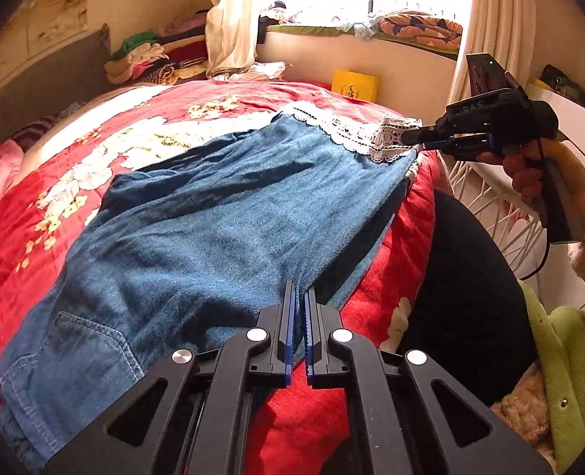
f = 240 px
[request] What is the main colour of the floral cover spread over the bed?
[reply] The floral cover is mainly red.
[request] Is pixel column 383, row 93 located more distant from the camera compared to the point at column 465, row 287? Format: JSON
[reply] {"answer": true}
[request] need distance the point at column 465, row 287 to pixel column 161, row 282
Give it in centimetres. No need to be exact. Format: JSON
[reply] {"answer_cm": 26}
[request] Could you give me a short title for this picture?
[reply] Grippers handling a garment on a bed
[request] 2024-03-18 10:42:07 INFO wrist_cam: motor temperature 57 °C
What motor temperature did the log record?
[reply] 57 °C
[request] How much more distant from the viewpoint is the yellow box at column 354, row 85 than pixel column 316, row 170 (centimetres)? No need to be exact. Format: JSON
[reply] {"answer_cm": 100}
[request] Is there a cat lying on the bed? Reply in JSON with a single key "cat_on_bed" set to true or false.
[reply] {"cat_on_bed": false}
